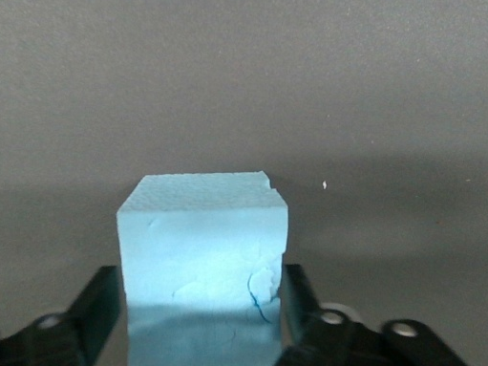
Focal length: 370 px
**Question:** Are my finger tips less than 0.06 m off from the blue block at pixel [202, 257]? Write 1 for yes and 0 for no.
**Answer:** 1

